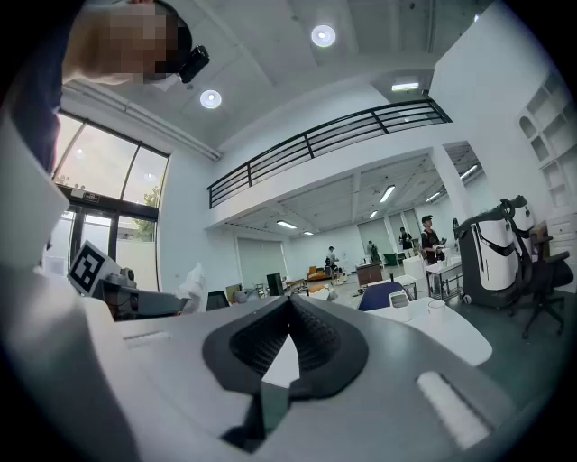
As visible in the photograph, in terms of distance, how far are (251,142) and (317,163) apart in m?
2.383

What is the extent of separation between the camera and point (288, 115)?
301.2 cm

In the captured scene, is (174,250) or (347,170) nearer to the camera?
(347,170)

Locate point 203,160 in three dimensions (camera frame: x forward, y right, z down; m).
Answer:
(3.698, -2.813, -2.247)

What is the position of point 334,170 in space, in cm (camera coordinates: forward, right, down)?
(209.2, 72.9, -96.7)

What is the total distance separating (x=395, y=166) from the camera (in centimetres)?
235.9

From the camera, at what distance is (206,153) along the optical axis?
11.899ft

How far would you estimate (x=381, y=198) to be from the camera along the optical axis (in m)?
3.520

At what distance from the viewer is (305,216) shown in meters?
4.666

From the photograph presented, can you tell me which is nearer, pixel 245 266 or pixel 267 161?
pixel 267 161

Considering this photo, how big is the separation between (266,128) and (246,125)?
61.7 centimetres

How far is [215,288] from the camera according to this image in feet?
10.537

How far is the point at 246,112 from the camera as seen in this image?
3.107m

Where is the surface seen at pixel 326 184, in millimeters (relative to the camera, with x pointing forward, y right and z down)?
(2785, 790, -962)

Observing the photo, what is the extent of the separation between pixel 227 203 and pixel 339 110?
3421mm

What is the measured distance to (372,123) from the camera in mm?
2005

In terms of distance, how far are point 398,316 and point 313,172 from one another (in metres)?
2.237

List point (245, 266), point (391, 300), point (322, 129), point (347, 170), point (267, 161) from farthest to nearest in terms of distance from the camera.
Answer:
point (245, 266) > point (267, 161) > point (322, 129) > point (347, 170) > point (391, 300)

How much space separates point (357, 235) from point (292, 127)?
211.30 inches

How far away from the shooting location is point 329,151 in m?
2.395

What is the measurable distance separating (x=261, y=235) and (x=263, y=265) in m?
1.283

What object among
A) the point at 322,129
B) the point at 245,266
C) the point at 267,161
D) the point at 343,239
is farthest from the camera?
the point at 343,239

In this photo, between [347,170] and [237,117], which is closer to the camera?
[347,170]
